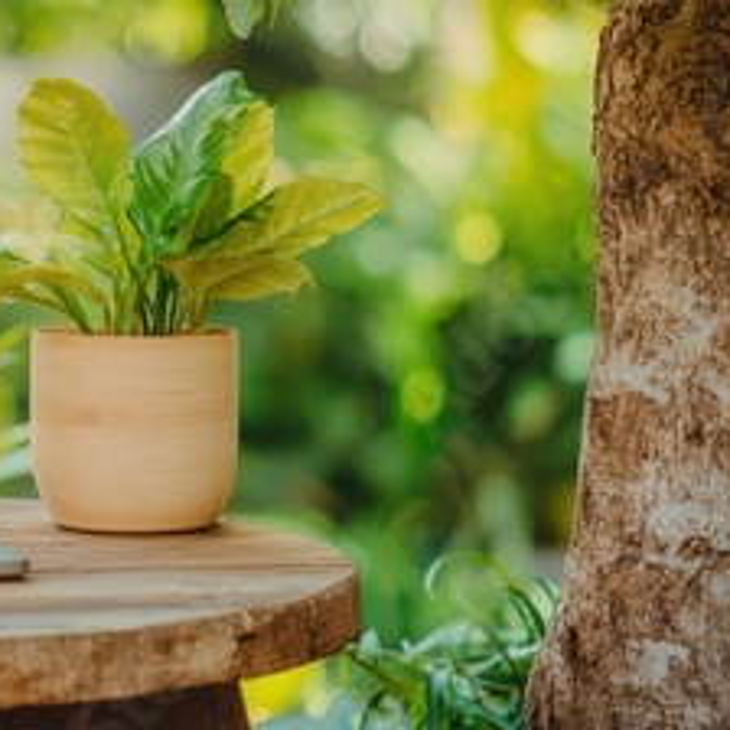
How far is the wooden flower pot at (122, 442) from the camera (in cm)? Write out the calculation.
Endpoints: (30, 429), (238, 429)
Physical size ≈ 11.7 cm
Apparent size = 238 − 30 = 208 px
Focal length ≈ 3520 px
Distance from the camera = focal length × physical size ÷ apparent size = 3520 × 11.7 ÷ 208 = 198.0 cm
